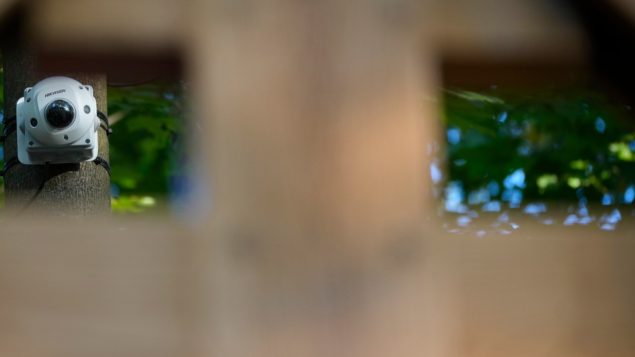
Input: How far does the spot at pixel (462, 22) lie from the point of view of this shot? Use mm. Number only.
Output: 1039
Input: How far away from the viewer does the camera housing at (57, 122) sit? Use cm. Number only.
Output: 179.6
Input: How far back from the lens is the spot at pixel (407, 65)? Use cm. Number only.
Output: 102.7
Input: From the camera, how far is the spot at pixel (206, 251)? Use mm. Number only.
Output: 1002
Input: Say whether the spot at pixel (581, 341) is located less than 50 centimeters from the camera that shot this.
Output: No
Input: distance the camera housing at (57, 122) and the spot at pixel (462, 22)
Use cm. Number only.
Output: 86.0
